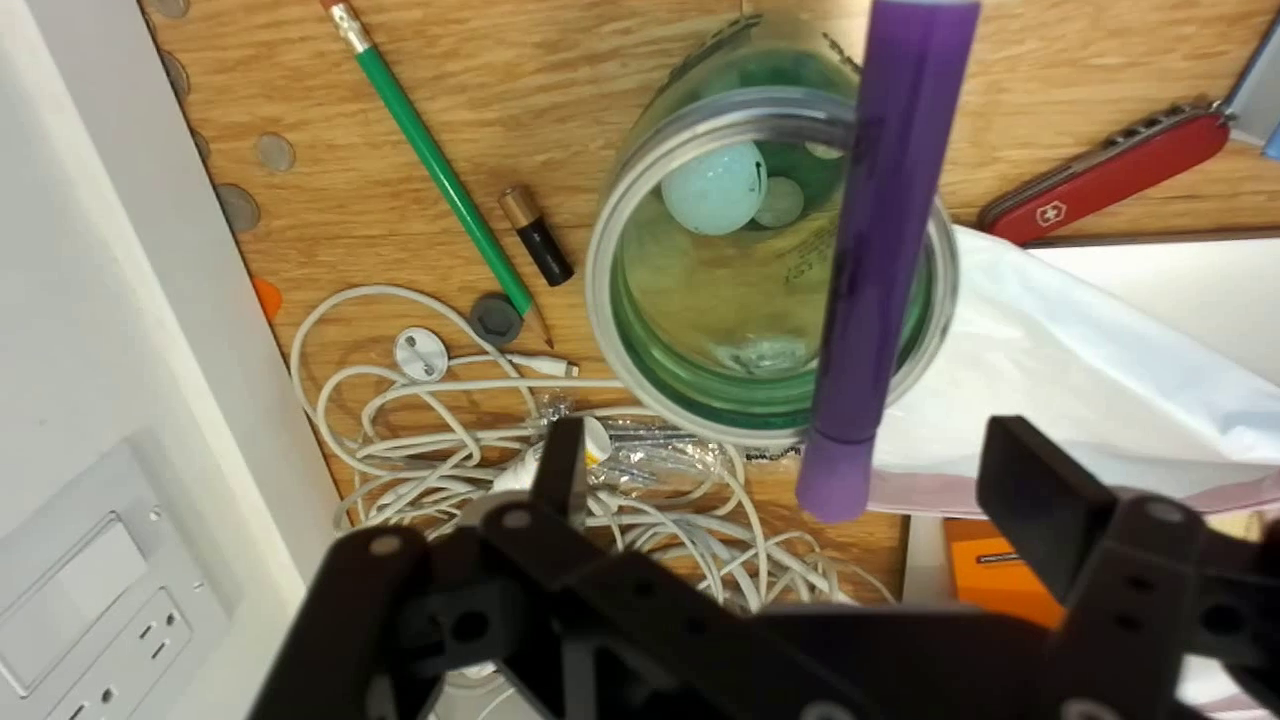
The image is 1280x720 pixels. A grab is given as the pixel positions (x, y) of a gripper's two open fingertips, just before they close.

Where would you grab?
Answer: [[510, 248], [571, 215]]

